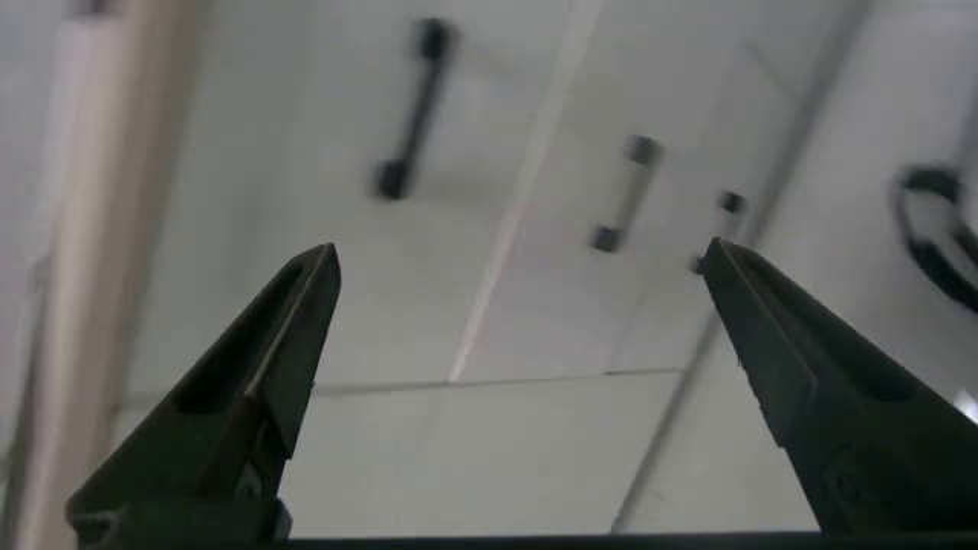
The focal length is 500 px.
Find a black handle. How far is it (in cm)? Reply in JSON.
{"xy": [647, 150], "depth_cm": 45.9}
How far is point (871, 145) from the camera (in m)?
0.68
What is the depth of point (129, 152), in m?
0.23
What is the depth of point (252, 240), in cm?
27.6
